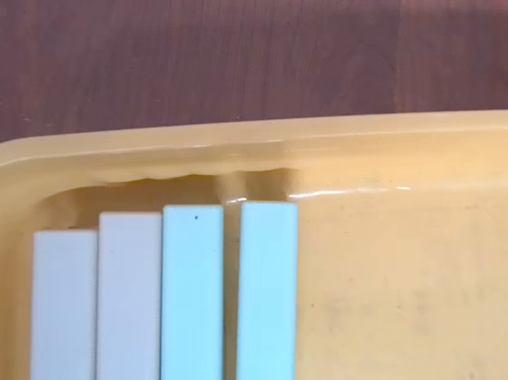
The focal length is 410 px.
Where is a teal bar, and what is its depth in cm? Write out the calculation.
Pixel: (268, 251)
Opposite edges: (237, 364), (294, 365)
Span in the image = √((294 − 237)² + (365 − 364)²) = 57 px
Physical span ≈ 2.5 cm
Depth = focal length × physical span ÷ span in the image = 410 × 2.5 ÷ 57 = 18.0 cm
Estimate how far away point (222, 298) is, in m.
0.20
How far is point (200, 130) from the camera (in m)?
0.17
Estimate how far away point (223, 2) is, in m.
0.24
